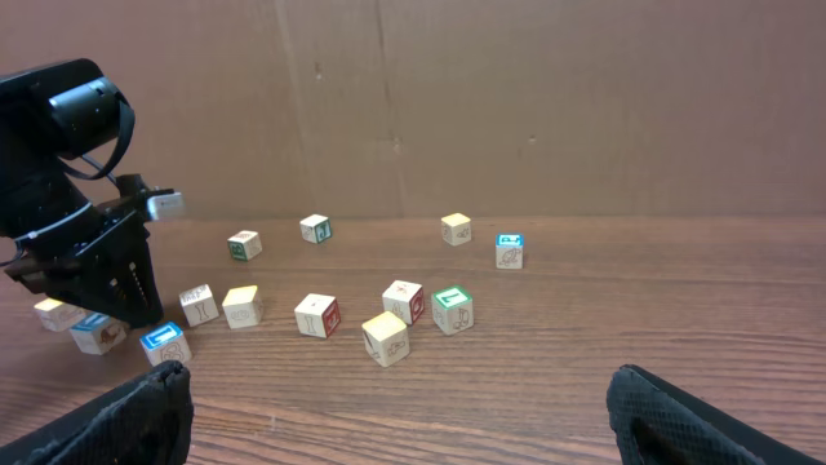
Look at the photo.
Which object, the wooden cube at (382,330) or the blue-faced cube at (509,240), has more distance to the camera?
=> the blue-faced cube
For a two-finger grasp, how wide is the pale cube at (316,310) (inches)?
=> 1.8 inches
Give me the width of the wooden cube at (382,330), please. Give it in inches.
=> 1.6 inches
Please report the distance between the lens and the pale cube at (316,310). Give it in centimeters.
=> 40.0 centimeters
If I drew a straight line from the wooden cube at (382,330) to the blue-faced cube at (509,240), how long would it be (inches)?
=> 7.7 inches
